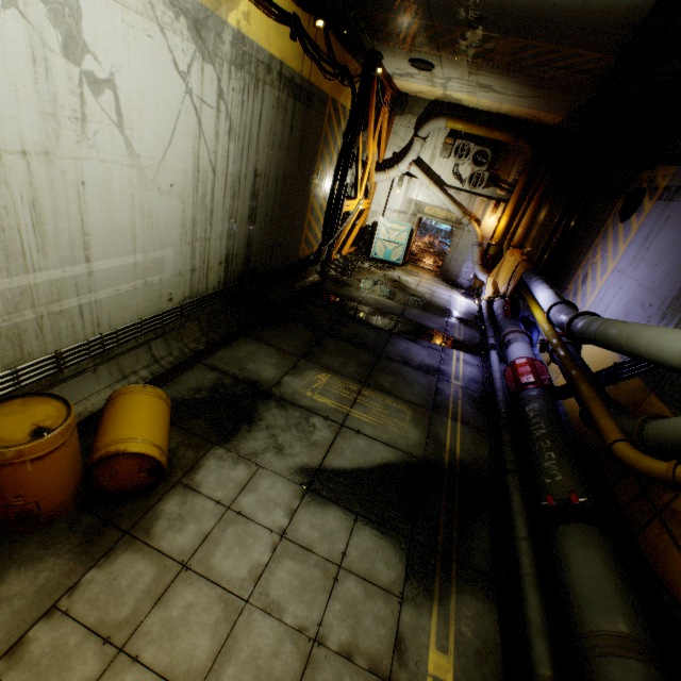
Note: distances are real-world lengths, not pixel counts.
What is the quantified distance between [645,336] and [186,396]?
665 cm

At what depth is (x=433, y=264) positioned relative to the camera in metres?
19.2

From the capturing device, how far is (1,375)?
3.94m

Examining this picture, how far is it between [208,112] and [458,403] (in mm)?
7196

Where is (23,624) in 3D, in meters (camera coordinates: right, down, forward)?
(-2.68, 2.40, 2.89)

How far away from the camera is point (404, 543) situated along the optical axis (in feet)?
14.3

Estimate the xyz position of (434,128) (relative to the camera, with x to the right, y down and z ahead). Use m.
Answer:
(4.09, -9.23, 14.80)

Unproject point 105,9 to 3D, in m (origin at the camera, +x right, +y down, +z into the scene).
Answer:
(-2.50, -3.53, 3.63)

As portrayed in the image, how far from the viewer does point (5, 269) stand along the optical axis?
11.9 ft

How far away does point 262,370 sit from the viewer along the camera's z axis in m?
6.83

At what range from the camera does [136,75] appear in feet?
13.7

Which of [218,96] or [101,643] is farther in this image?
[218,96]

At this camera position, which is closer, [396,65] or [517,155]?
[396,65]

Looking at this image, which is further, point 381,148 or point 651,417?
point 381,148

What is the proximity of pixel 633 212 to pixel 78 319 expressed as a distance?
11715 millimetres

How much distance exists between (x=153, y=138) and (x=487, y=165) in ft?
46.4

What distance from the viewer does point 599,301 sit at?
8359 millimetres

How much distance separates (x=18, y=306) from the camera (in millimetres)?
3883

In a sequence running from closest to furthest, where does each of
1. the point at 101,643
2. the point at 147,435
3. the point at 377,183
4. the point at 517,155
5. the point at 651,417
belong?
the point at 101,643 < the point at 147,435 < the point at 651,417 < the point at 517,155 < the point at 377,183

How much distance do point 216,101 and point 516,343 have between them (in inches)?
357

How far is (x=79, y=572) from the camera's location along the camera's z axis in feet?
10.8

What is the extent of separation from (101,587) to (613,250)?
11644 millimetres

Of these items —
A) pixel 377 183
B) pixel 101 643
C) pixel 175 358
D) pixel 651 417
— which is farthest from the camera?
pixel 377 183
